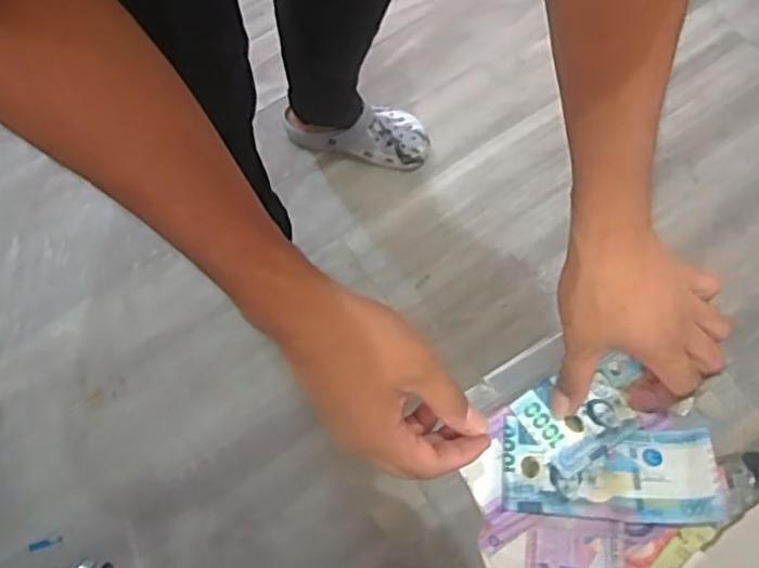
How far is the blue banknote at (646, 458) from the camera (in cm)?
44.7
